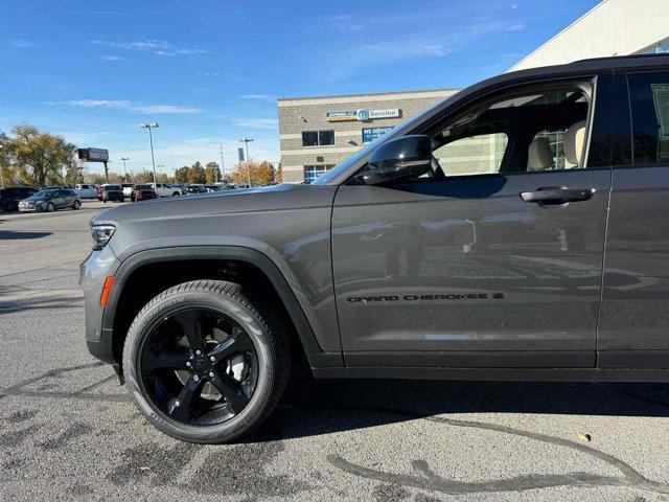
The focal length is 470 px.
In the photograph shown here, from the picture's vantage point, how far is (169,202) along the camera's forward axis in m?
2.59

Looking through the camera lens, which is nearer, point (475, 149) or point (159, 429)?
point (159, 429)

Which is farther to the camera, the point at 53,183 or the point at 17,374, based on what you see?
the point at 53,183

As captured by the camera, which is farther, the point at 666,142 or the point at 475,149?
the point at 475,149

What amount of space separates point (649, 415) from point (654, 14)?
14484 millimetres

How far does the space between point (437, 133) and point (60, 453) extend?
2695 millimetres

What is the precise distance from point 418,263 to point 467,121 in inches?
43.4

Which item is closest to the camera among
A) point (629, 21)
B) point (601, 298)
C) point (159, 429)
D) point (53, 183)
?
point (601, 298)

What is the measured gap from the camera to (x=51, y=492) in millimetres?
2244

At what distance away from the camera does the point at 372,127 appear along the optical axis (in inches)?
1494

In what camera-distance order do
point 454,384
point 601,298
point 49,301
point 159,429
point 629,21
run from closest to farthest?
point 601,298
point 159,429
point 454,384
point 49,301
point 629,21

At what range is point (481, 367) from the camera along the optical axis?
7.78 feet

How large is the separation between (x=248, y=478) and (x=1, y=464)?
4.33 ft

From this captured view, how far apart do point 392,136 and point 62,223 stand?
23048mm

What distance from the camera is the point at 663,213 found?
213cm

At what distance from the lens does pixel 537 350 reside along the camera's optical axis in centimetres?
231

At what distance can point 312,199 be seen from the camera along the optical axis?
2396mm

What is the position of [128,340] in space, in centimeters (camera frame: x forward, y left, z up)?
(258, 113, -49)

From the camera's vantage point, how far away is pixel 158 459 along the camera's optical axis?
249 cm

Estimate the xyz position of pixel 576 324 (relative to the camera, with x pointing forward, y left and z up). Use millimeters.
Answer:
(2254, -1157, -352)

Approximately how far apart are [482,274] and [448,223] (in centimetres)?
29

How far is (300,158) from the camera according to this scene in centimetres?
3841

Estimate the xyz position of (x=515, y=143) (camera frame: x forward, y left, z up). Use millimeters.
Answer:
(3340, -1285, 759)
